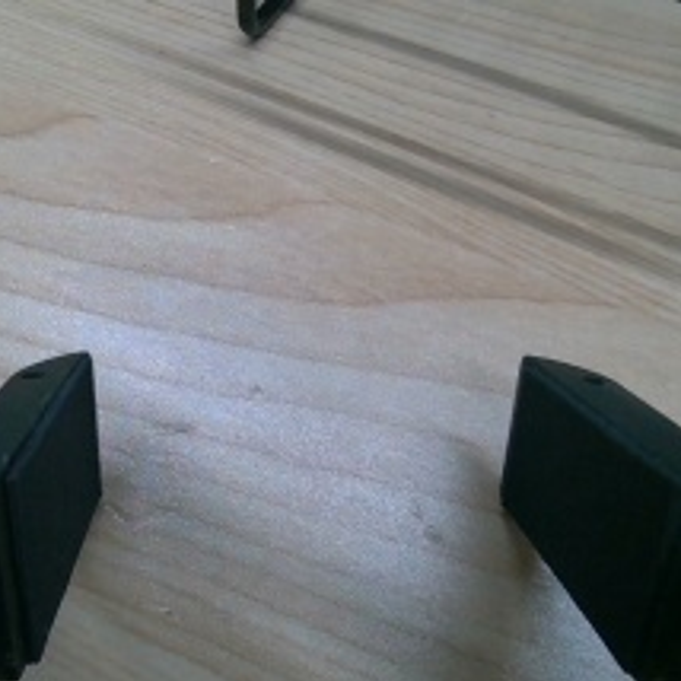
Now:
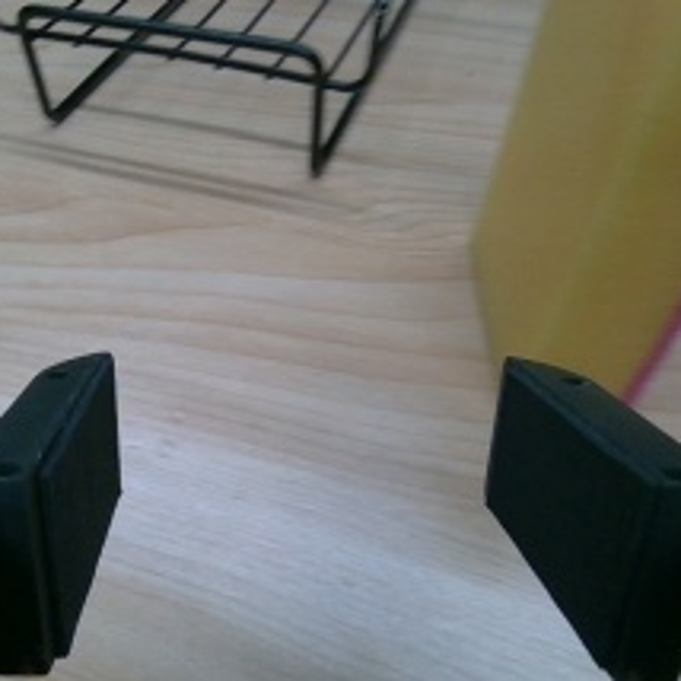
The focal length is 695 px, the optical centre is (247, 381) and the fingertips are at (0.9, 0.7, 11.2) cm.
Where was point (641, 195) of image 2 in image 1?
out of view
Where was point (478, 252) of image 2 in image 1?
out of view
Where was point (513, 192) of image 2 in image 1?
out of view
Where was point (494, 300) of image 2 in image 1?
out of view
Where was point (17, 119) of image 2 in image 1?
[188, 22]
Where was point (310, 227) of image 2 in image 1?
out of view
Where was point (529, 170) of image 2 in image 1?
out of view
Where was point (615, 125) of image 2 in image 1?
out of view
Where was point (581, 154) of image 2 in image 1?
out of view
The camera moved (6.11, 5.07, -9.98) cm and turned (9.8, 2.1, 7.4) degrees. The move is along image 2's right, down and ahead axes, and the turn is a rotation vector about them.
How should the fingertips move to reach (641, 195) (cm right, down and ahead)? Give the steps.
In image 1: out of view, so can't triangulate
Depth by eye ~ 12.0 cm
Right of the camera = (x - centre x) * depth / focal length = (641 - 247) * 12.0 / 695 = 6.8 cm
Down from the camera = (y - centre y) * depth / focal length = (195 - 381) * 12.0 / 695 = -3.2 cm
From the fingertips = (right, down, depth) - fingertips = (6.8, -3.2, 12.0) - (0.9, 0.7, 11.2) = (5.9, -3.9, 0.8) cm
Between the fingers? no
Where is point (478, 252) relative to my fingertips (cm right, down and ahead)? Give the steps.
In image 1: out of view, so can't triangulate
Depth by eye ~ 20.4 cm
Right of the camera = (x - centre x) * depth / focal length = (478 - 247) * 20.4 / 695 = 6.8 cm
Down from the camera = (y - centre y) * depth / focal length = (252 - 381) * 20.4 / 695 = -3.8 cm
From the fingertips = (right, down, depth) - fingertips = (6.8, -3.8, 20.4) - (0.9, 0.7, 11.2) = (5.9, -4.5, 9.2) cm
Between the fingers? no
